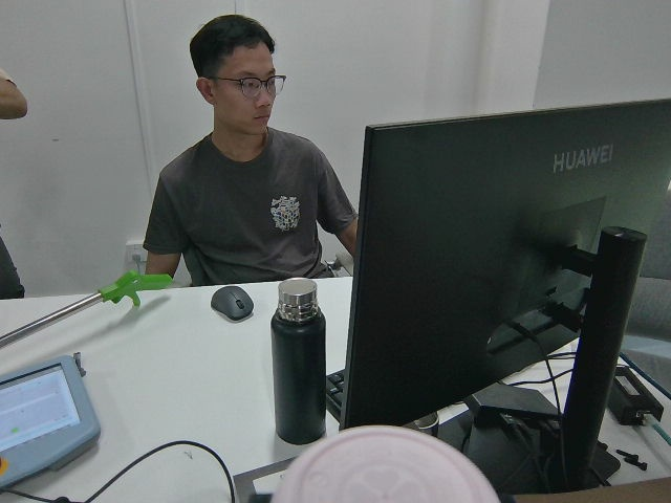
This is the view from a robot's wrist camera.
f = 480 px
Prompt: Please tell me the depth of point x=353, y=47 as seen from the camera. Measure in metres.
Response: 2.110m

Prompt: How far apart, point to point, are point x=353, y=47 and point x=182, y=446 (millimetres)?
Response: 1875mm

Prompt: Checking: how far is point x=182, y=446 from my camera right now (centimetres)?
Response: 65.5cm

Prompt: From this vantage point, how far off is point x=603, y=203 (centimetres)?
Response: 54.4cm

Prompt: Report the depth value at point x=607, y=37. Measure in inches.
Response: 61.2in

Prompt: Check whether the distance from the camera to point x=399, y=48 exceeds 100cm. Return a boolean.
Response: true

